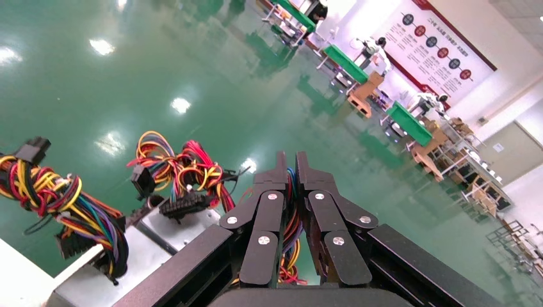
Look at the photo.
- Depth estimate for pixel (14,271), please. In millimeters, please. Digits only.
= 462
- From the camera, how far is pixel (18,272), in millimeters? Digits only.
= 464
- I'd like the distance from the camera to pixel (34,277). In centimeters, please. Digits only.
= 47.0
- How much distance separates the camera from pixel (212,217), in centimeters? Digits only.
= 35.3
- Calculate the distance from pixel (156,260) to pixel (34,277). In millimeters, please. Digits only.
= 365
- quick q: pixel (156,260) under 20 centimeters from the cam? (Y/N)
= N
